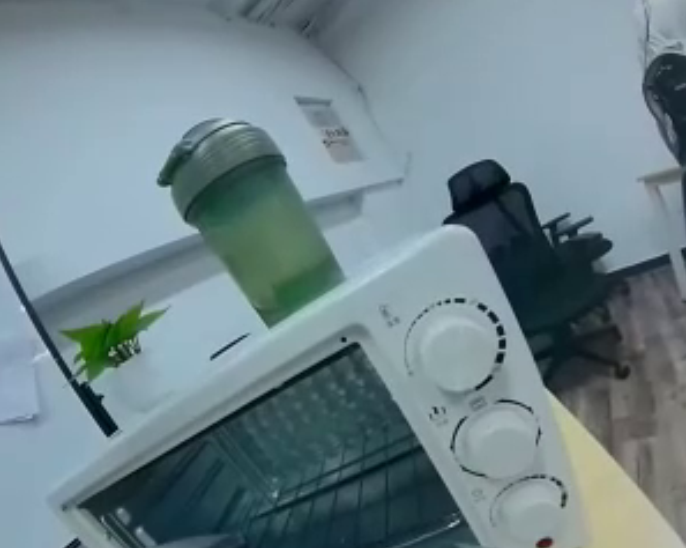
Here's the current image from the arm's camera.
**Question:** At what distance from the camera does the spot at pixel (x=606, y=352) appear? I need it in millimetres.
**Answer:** approximately 1566 millimetres

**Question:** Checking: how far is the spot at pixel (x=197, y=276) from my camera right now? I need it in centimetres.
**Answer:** approximately 150.4 centimetres

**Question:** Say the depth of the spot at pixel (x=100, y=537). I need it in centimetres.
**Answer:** approximately 22.8 centimetres

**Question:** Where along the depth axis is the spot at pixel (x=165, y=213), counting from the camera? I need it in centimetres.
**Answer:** approximately 135.9 centimetres

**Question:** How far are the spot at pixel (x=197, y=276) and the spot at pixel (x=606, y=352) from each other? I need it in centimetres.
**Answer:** approximately 208.4 centimetres

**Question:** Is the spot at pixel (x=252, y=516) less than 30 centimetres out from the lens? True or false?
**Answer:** false

